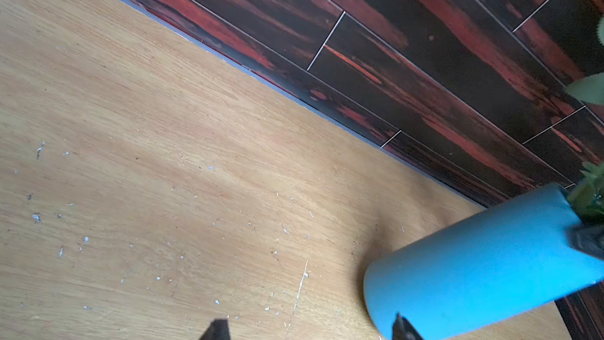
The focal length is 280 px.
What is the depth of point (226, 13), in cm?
41.4
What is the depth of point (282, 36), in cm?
43.2
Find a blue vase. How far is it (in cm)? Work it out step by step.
Location: (500, 264)
Opposite edges: (371, 318), (566, 235)
Apparent span = √((566 − 371)² + (318 − 235)²) = 212 px
Real span ≈ 19.1 cm
Depth = focal length × real span ÷ apparent span = 280 × 19.1 ÷ 212 = 25.2 cm
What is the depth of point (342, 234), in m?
0.381
